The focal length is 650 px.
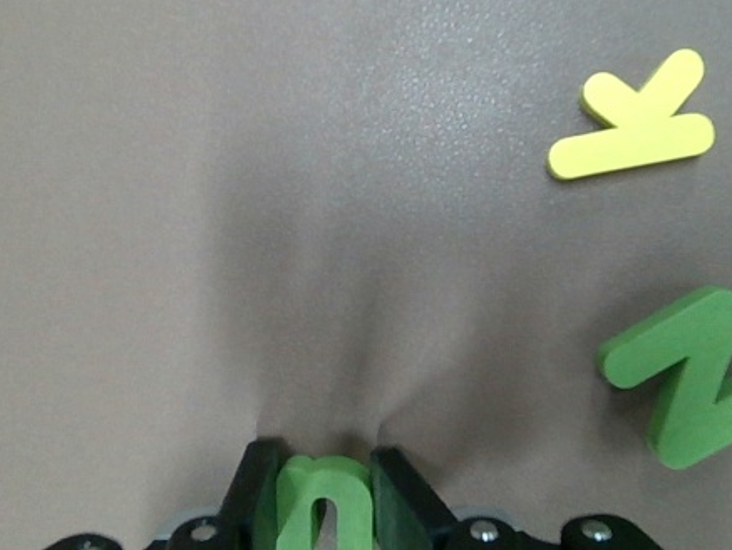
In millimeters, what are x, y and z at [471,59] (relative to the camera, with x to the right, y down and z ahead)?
(24, -49, 143)

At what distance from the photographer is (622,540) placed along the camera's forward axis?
111 mm

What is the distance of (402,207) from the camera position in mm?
149

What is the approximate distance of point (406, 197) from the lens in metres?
0.149

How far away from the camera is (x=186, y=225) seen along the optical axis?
158 millimetres

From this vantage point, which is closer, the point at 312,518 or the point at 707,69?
the point at 707,69

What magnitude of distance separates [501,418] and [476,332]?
2.1 centimetres

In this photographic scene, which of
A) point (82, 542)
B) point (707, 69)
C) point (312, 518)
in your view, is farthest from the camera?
point (312, 518)

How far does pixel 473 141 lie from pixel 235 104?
5.7 cm

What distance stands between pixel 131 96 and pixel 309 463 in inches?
3.88

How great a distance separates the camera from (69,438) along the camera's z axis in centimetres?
16.9

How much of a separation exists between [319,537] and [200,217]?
0.083 m

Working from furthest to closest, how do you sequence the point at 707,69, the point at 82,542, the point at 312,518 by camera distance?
the point at 312,518, the point at 707,69, the point at 82,542

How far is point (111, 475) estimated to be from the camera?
168mm

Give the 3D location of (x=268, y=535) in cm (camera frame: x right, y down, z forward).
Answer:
(-2.1, 5.6, 14.3)

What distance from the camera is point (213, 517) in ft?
0.409

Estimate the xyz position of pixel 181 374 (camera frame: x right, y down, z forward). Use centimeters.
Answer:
(-4.6, 2.5, 16.2)

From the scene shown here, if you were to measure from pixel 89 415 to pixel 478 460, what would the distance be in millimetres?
98

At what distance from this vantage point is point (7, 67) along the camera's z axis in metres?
0.162

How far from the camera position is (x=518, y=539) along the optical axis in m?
0.114

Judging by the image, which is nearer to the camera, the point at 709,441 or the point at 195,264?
the point at 709,441

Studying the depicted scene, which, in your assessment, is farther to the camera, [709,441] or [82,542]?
[709,441]

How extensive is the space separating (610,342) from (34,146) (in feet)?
0.483
